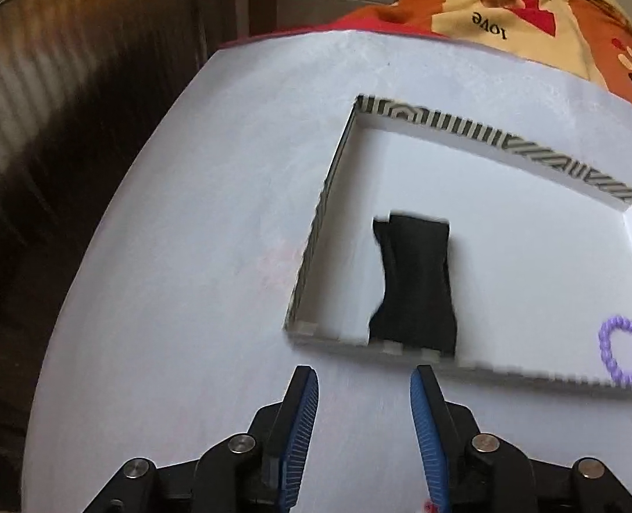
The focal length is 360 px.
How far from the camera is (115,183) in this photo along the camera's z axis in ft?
1.334

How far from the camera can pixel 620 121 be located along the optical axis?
1.034 ft

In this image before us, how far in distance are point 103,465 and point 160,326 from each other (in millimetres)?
100

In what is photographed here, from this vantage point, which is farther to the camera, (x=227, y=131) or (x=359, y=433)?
(x=227, y=131)

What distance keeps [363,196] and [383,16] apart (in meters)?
0.258

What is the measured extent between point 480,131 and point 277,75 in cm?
21.4

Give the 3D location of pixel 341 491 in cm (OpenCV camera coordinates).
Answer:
(1.0, 12.8, 16.5)

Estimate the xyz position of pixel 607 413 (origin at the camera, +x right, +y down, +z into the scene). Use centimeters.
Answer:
(21.3, 11.5, 18.0)

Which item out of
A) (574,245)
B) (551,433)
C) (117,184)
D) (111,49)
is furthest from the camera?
(117,184)

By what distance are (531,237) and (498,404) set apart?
0.496 feet

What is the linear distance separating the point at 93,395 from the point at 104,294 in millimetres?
72

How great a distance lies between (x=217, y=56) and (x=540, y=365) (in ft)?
1.509

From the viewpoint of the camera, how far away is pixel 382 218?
0.804 feet

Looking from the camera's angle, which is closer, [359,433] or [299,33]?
[359,433]

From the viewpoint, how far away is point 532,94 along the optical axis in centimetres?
32.4

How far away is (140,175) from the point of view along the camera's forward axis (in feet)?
0.926

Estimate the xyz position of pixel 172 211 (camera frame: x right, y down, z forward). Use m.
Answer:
(-0.112, -0.036, 0.262)

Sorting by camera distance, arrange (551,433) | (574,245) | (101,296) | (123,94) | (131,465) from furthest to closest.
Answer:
(123,94) > (574,245) > (101,296) > (551,433) > (131,465)

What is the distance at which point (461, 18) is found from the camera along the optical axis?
0.347 meters

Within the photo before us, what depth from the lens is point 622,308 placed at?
228 millimetres

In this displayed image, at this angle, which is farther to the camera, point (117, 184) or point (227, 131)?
point (117, 184)

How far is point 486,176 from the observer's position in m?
0.300

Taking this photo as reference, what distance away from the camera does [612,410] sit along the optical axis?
180mm
